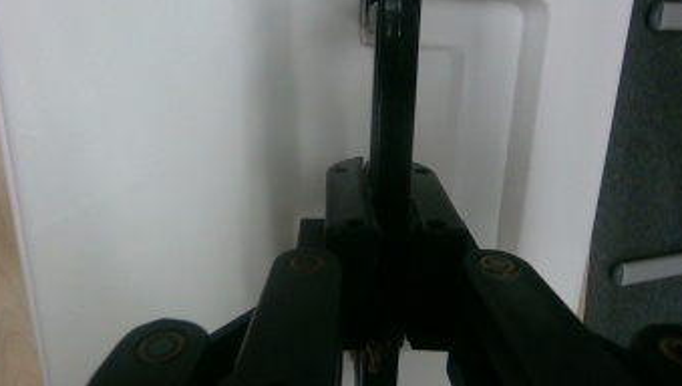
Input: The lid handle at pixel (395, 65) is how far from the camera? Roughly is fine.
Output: 8 cm.
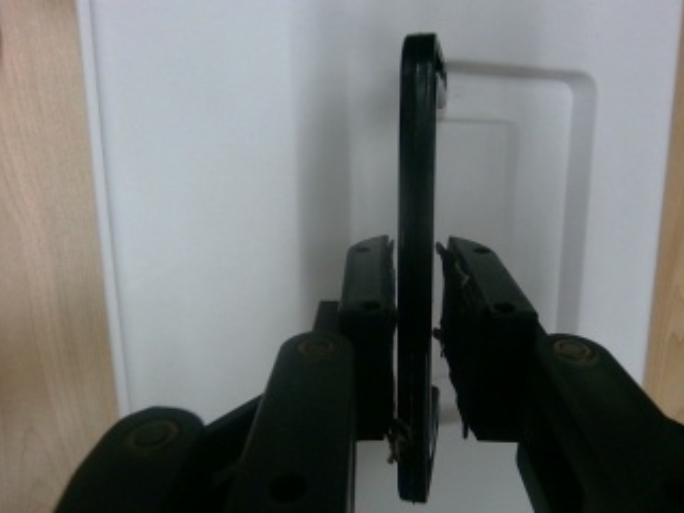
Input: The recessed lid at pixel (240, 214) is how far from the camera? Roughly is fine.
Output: 13 cm.
